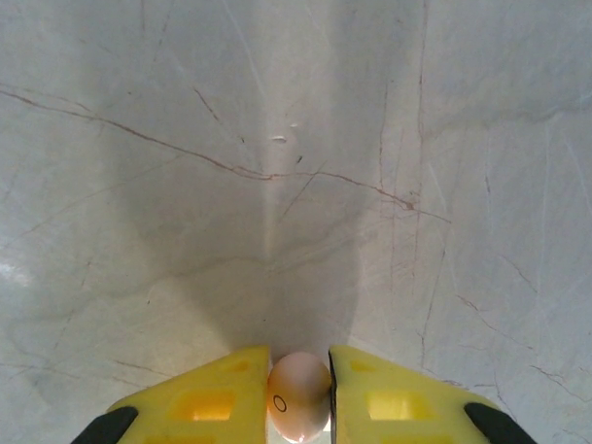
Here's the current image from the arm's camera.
The distance from the table located at [278, 133] to the pink earbud located at [299, 397] is 2.4 in.
The estimated distance from the spot at [375, 5] to the spot at [59, 425] is 4.3 in.
Measured point to point, the spot at [286, 256] and the spot at [406, 217] are 1.2 in apart.
